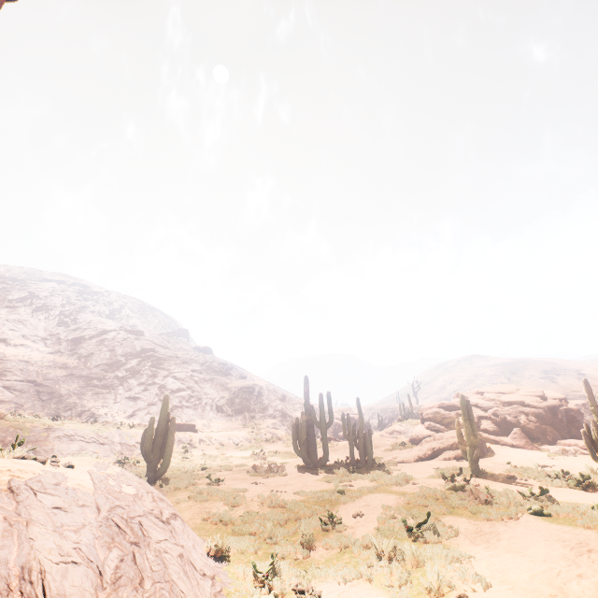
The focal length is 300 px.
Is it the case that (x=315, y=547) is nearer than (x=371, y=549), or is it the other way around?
(x=371, y=549)

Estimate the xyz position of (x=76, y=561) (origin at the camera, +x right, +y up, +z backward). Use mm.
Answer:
(-2326, -2736, -3121)

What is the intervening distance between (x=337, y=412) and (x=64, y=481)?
5251 cm

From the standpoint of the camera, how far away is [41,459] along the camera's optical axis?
4.61 meters

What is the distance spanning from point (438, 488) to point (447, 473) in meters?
3.34

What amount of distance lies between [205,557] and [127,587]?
3.09 metres

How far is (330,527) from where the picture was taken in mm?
8148

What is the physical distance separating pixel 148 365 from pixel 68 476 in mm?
51150

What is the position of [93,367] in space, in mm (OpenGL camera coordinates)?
(-32368, -10838, -47188)

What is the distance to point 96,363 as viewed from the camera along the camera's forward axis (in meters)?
48.4

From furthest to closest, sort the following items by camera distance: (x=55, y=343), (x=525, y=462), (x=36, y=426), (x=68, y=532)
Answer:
(x=55, y=343), (x=36, y=426), (x=525, y=462), (x=68, y=532)

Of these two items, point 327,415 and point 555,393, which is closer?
point 555,393

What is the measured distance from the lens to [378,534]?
7.37 m

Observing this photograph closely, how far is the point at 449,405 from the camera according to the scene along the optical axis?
26.7 meters

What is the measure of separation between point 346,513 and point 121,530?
7.61 metres

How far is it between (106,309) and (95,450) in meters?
64.2

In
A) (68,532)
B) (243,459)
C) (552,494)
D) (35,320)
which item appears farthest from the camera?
(35,320)

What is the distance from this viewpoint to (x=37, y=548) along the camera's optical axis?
2.96m

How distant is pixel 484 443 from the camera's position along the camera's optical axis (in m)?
19.7

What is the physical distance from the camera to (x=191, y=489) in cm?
1266

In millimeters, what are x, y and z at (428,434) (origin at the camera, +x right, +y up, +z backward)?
(10672, -11211, -24656)

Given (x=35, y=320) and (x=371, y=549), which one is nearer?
(x=371, y=549)

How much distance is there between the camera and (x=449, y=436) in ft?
68.2
